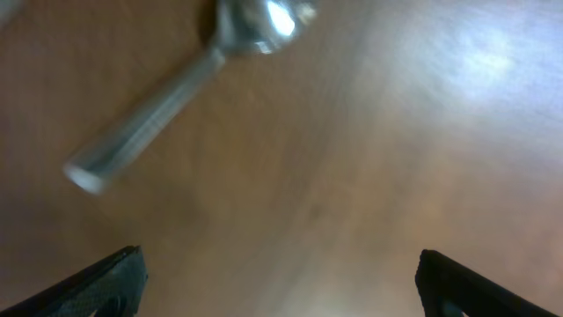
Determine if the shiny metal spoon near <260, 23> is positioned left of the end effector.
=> Yep
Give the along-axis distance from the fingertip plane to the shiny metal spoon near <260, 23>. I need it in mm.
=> Roughly 108 millimeters
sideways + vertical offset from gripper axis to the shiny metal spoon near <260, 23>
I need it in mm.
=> 11 millimeters left, then 73 millimeters up
